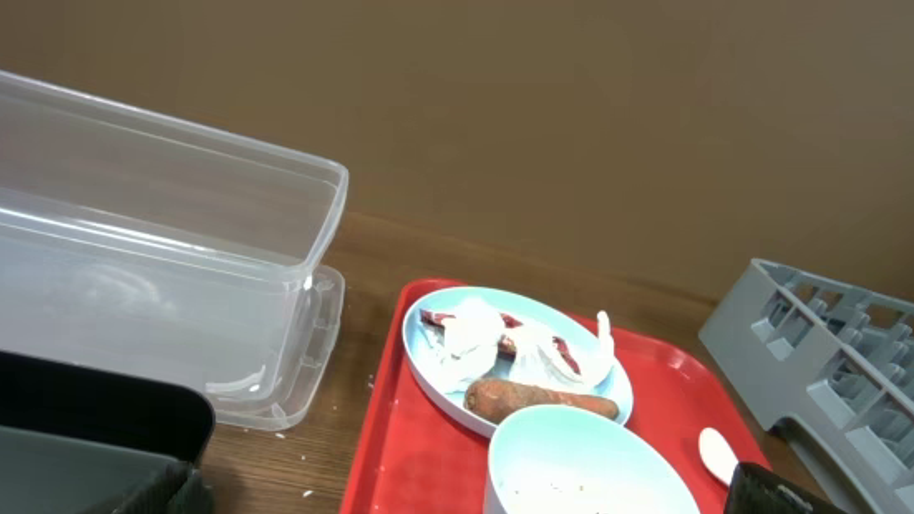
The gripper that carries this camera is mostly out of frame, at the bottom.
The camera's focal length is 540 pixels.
The red tray seen at column 413, row 471: left or right of the hand? Answer in a sentence.
From the hand's current position, the red tray seen at column 413, row 471 is to the left.
What's the along-axis gap between the gripper tips and the red tray seen at column 413, row 471 (cm)? Answer in a sentence.
To be level with the red tray seen at column 413, row 471, the gripper must still advance 17.1cm.
